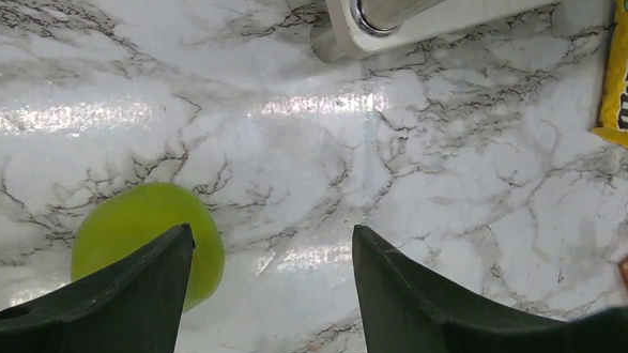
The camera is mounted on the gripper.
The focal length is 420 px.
- Pushing the yellow packet located at (610, 131) over toward the green fruit located at (134, 216): right or left, camera view?
- left
- Drag the yellow packet located at (610, 131) horizontally toward the nearest side edge of the frame. Which of its sides is at the front, right or left?
- right
- If this photo were flipped upside down, would the yellow packet located at (610, 131) appear above the green fruit located at (134, 216)?
- no
- Making a collage where they overlap and the real depth order is kept, which of the yellow packet located at (610, 131) or the green fruit located at (134, 216) goes behind?
- the yellow packet
- Would a leftward sideways sweep of the gripper, in the camera's view, be the direction that could clip the green fruit located at (134, 216)?
- yes
- Using a heat-style depth colormap where near is light and far is dark, would the yellow packet located at (610, 131) or the green fruit located at (134, 216) be the darker patch? Answer the green fruit located at (134, 216) or the yellow packet located at (610, 131).
- the yellow packet
